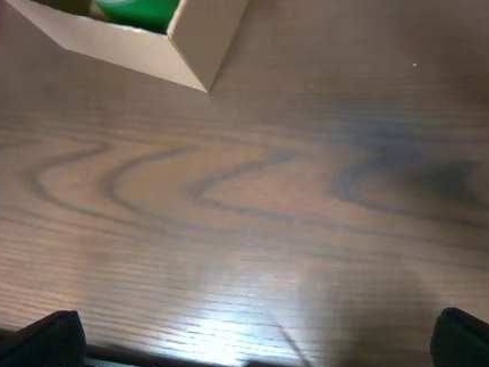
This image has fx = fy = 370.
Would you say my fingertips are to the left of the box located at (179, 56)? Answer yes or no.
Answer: No.
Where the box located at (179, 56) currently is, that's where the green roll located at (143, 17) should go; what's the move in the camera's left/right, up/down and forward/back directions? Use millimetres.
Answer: 49 right / 64 down / 60 back
